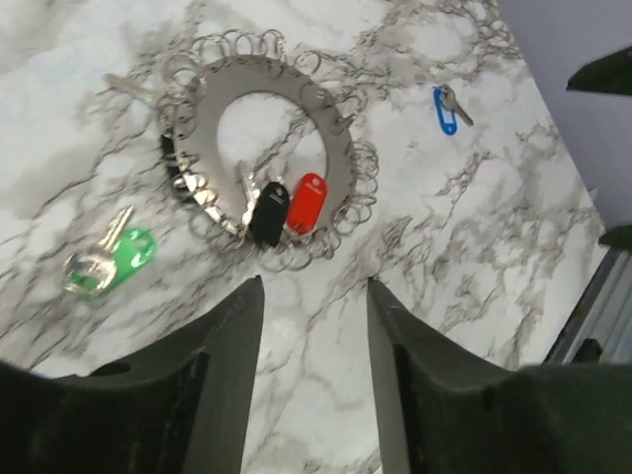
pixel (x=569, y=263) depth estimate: 0.486 m
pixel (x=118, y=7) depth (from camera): 0.267 m
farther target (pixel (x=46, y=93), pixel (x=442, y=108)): pixel (x=442, y=108)
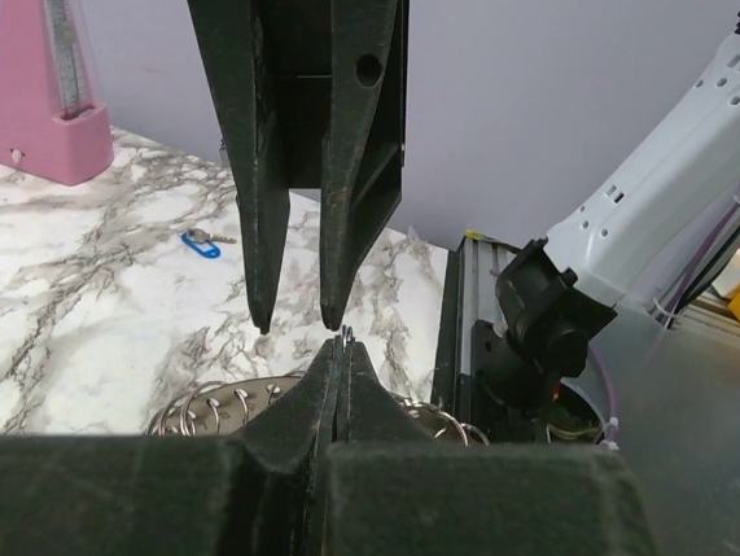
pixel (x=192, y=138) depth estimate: 0.721 m
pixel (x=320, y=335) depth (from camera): 0.477 m
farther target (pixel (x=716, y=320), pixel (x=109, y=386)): pixel (x=716, y=320)
